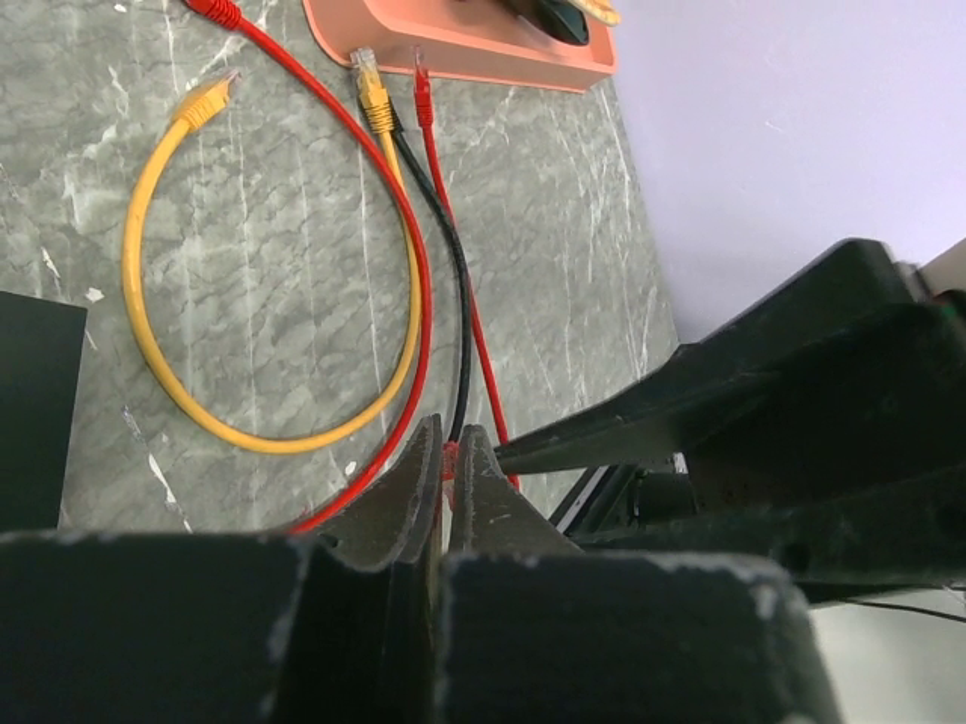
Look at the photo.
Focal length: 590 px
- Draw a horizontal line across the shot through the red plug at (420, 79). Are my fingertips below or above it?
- The fingertips appear below the red plug at (420, 79) in the shot.
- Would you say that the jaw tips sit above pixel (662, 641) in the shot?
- Yes.
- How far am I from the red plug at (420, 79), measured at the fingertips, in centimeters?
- I estimate 28.7 centimetres.
